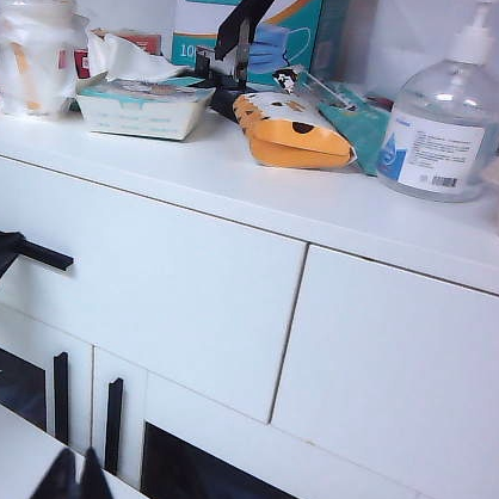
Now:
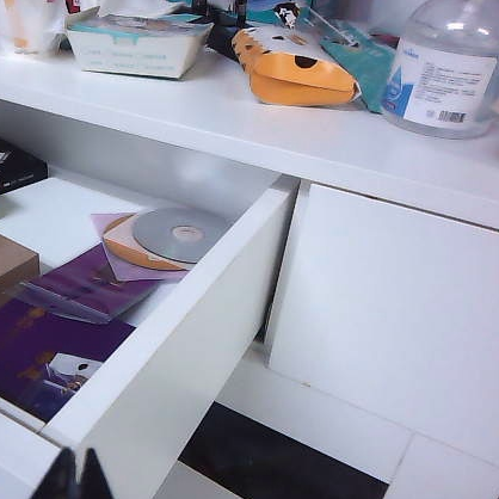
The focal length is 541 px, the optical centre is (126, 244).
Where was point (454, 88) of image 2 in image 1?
[445, 155]
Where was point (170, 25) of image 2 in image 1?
[174, 90]
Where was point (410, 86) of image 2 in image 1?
[403, 152]
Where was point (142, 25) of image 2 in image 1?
[148, 90]
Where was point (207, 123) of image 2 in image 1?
[209, 185]
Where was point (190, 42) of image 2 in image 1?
[193, 107]
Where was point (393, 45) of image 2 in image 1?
[388, 108]
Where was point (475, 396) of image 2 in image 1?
[477, 457]
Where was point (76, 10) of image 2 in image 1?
[86, 73]
